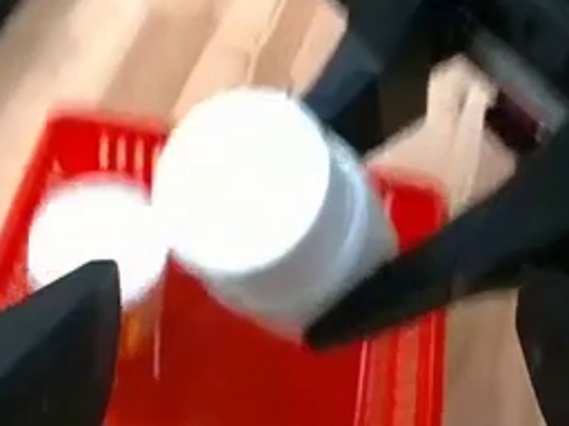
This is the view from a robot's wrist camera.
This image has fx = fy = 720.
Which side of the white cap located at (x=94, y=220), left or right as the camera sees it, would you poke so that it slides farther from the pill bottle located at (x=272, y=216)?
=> right
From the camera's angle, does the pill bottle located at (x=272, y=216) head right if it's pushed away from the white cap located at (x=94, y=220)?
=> yes
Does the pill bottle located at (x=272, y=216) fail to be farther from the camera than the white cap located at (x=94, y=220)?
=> yes
